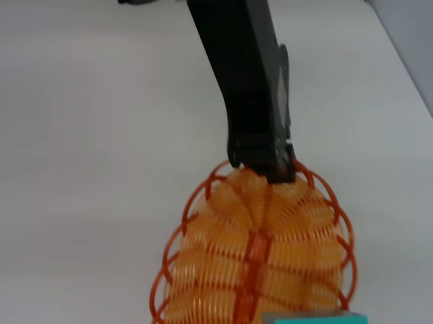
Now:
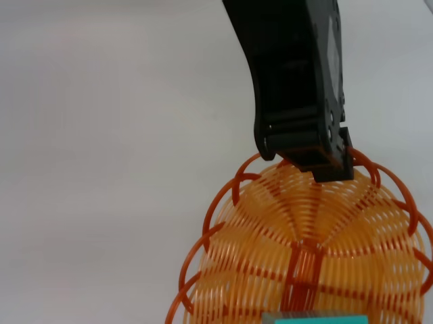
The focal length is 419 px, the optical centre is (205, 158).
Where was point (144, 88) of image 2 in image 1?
[132, 97]
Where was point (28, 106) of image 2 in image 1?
[25, 108]
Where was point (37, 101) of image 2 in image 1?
[34, 103]
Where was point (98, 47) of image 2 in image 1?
[92, 59]
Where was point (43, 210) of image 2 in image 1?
[36, 202]
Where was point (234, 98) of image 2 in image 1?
[211, 111]
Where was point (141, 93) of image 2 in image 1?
[129, 102]
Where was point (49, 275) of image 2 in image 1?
[40, 258]
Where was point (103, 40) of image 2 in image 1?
[96, 53]
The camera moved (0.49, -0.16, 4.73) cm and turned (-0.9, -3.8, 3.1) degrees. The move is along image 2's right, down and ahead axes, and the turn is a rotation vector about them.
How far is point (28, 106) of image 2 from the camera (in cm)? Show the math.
In image 1: (25, 108)
Lens distortion: small
Corrected for the turn = (25, 108) rotated by (0.9, 3.8, -3.1) degrees = (54, 112)
Shift in x = 54 - 28 = 26 px
Pixels from centre = 54 - 205 = -151 px
Depth = (focal length * move right - pixels from centre * move ahead) / shift = (419 * 0.49 - (-151) * 4.73) / 26 = (205.31 - (-714.23)) / 26 = 919.54 / 26 = 35.4 cm
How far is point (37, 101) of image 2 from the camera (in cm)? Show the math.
In image 1: (34, 103)
Lens distortion: small
Corrected for the turn = (34, 103) rotated by (0.9, 3.8, -3.1) degrees = (62, 106)
Shift in x = 62 - 37 = 25 px
Pixels from centre = 62 - 205 = -143 px
Depth = (focal length * move right - pixels from centre * move ahead) / shift = (419 * 0.49 - (-143) * 4.73) / 25 = (205.31 - (-676.39)) / 25 = 881.7 / 25 = 35.3 cm
